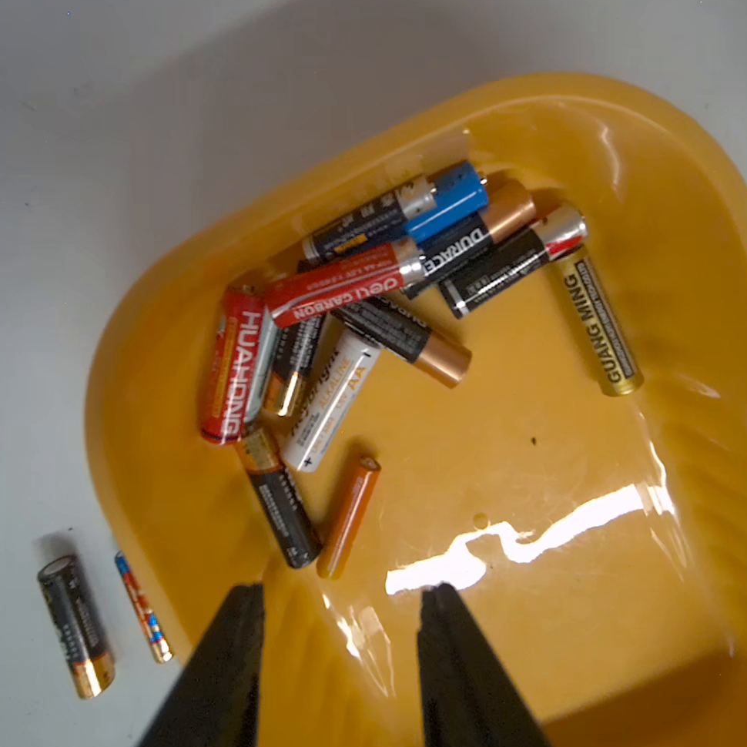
sideways alignment to the yellow storage box located at (651, 500) (millimetres; count left as positive) ... -108
the orange battery located at (348, 518) distance from fingertips (millimetres) ... 88
axial distance tip to the yellow storage box located at (651, 500) (millimetres) ... 72
